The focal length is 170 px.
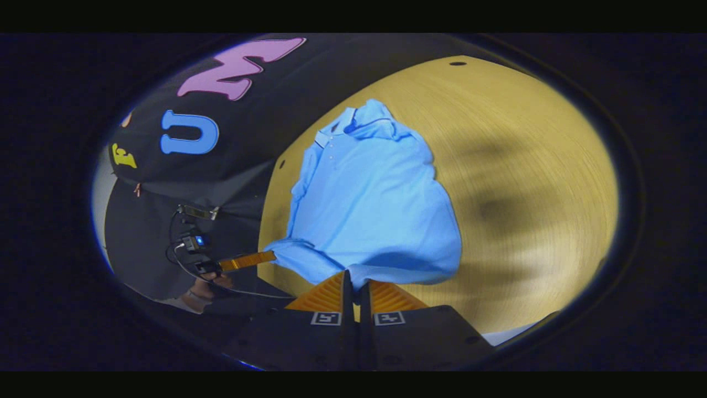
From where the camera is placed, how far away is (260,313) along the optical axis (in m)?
0.06

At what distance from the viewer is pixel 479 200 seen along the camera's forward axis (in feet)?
0.49

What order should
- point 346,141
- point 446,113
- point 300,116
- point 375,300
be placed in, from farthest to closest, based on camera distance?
point 300,116
point 346,141
point 446,113
point 375,300

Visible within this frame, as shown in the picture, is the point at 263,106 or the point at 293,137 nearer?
the point at 263,106

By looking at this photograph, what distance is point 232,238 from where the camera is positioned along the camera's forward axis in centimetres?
82.7

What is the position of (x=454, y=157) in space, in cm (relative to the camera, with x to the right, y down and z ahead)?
(13.2, -8.1, 17.7)

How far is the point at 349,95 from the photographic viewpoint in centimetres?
45.9

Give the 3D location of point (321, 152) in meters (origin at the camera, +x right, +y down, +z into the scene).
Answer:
(-0.091, -0.190, 0.433)

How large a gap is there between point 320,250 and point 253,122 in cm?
60.2

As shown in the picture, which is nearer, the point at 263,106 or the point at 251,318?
the point at 251,318

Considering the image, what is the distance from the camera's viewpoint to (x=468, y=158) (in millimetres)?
161

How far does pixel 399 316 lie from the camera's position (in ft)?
0.22

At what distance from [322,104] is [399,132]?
0.45 metres

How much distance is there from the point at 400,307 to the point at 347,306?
0.03 meters

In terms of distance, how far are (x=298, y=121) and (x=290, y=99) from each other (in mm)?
151

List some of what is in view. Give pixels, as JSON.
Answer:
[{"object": "table", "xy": [525, 166]}, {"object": "shirt", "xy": [369, 204]}]

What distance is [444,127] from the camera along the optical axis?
0.616 ft

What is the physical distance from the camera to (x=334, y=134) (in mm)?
395
